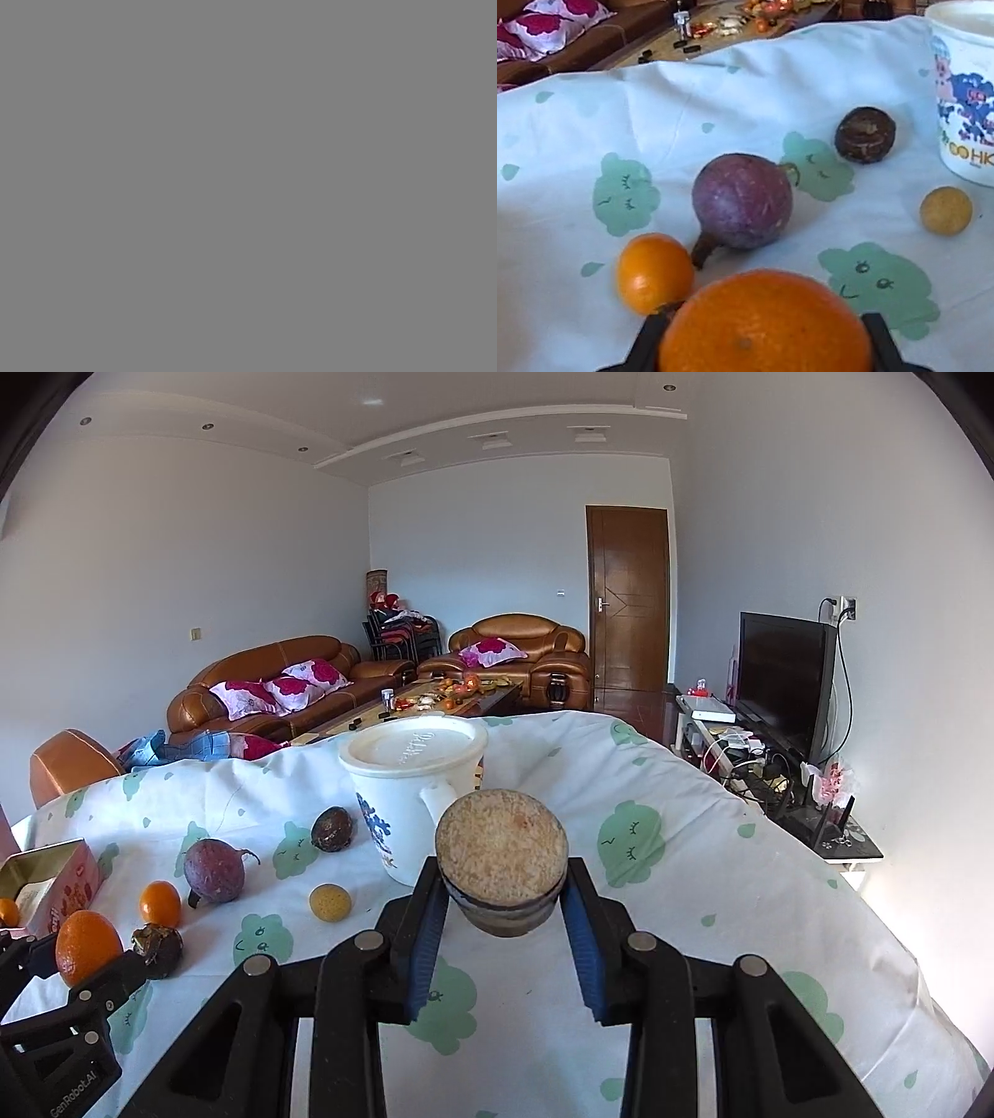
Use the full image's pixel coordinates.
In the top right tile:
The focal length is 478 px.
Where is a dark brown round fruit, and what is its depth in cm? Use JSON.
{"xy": [865, 136], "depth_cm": 29.3}
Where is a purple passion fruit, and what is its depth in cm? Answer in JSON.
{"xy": [743, 202], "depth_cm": 21.6}
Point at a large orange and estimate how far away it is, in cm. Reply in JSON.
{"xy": [764, 370], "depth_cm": 8.7}
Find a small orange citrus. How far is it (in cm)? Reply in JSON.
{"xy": [655, 273], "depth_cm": 19.7}
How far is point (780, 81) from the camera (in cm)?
32.3
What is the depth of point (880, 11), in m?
2.929
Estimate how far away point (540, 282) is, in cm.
23.9
